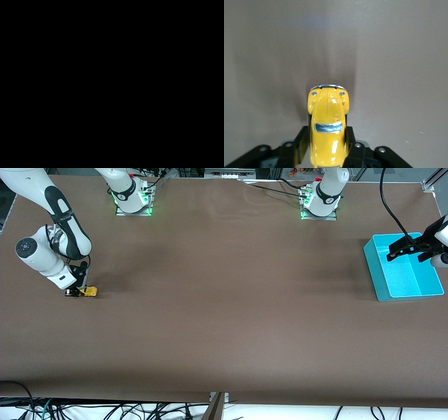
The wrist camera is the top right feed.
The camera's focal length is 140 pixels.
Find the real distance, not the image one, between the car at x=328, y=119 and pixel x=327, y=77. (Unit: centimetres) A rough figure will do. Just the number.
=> 5
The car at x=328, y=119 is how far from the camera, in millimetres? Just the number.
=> 139
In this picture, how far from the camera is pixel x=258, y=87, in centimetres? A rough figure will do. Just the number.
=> 15
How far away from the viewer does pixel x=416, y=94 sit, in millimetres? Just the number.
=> 169
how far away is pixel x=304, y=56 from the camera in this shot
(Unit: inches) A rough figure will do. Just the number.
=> 6
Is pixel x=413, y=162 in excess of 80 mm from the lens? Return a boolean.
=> True
